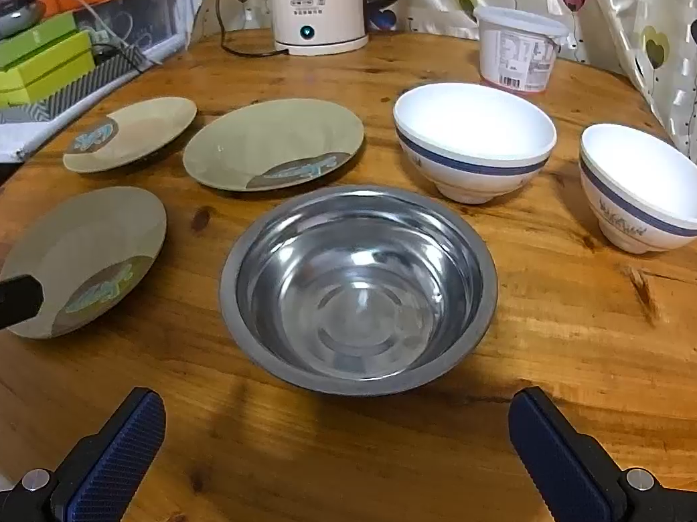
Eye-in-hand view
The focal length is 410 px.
<question>Determine the physical width of the steel bowl. Use cm. No need to be exact. Spell it out.</question>
<answer>Thirteen centimetres</answer>
<question>What's the camera's distance to the steel bowl in cm? No need to be exact. Spell it out.</question>
<answer>Twenty-three centimetres</answer>
